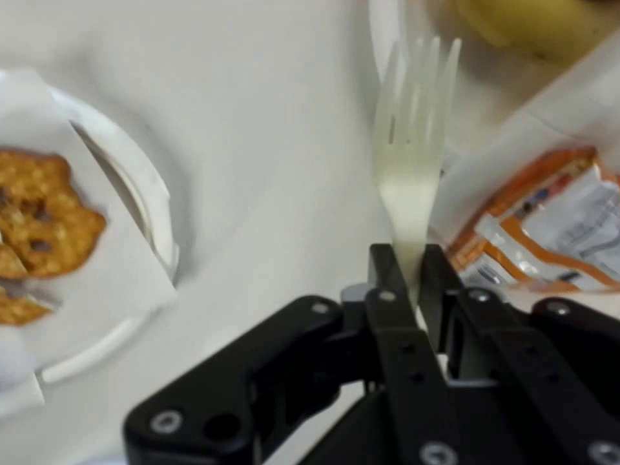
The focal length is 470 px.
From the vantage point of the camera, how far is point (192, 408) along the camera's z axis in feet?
0.285

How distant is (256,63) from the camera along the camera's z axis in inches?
8.53

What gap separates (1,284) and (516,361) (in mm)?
198

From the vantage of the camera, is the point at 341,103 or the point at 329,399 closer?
the point at 329,399

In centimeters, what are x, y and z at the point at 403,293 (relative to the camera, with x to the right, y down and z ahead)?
(2.6, 1.7, 13.0)

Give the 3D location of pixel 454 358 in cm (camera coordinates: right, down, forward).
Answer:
(4.0, 3.4, 12.9)

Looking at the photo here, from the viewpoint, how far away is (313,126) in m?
0.241

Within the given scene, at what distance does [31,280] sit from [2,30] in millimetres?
98

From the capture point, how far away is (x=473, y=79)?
26.2 cm

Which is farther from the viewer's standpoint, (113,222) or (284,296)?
(284,296)

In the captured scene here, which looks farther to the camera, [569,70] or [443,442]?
[569,70]

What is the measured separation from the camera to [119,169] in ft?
0.666

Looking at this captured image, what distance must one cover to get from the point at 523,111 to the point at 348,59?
0.099m

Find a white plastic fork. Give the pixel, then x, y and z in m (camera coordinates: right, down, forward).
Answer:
(409, 188), at (0.034, -0.015, 0.163)

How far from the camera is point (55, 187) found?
0.619ft

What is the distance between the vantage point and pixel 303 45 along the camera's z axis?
0.725 feet

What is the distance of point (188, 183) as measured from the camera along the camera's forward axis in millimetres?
229

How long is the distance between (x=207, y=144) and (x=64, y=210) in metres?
0.068
